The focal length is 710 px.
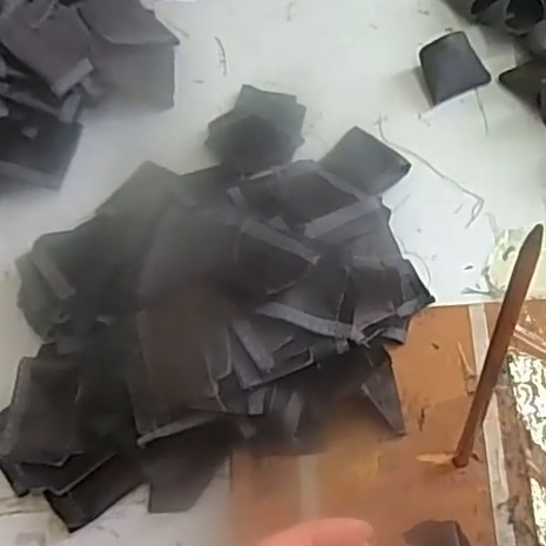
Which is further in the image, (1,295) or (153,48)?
(153,48)

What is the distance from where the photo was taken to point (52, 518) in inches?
15.31

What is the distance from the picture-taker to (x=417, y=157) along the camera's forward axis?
45.5cm

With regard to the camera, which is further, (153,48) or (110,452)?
(153,48)

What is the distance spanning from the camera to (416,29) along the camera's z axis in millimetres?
507

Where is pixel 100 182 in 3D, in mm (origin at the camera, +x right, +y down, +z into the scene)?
(-105, -55, 481)

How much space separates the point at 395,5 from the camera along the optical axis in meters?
0.518

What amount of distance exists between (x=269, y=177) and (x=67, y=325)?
137 mm

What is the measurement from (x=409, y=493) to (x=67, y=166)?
0.969 feet

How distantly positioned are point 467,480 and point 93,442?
0.193m

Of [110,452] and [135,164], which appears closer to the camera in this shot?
[110,452]

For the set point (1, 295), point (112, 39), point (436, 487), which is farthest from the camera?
point (112, 39)

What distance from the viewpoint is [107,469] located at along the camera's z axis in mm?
381

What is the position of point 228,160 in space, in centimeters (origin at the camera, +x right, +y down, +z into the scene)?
(-2.5, -7.0, 47.1)

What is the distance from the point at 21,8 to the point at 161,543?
31.8 centimetres

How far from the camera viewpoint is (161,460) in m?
0.380

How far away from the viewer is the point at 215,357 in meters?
0.347

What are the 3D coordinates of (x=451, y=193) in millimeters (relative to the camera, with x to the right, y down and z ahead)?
(114, -50, 444)

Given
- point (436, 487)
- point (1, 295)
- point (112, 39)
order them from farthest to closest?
point (112, 39) → point (1, 295) → point (436, 487)

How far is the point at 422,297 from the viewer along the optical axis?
395mm

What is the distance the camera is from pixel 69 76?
47.0 centimetres

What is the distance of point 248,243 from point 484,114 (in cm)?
20.6

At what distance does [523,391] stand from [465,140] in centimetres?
17.6
